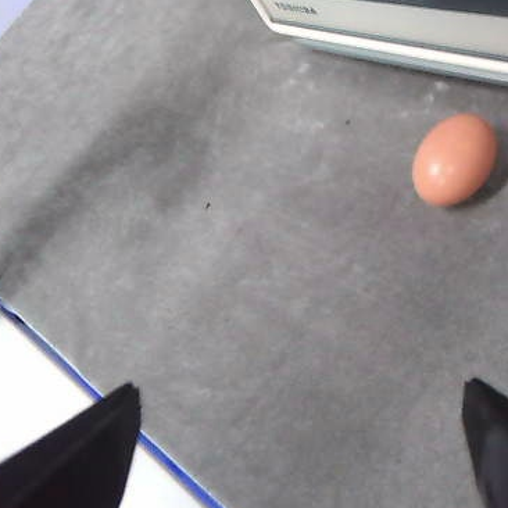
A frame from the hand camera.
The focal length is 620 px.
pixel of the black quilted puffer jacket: black quilted puffer jacket not visible
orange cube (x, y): no orange cube visible
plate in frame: no
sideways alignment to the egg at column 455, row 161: 3.4in right
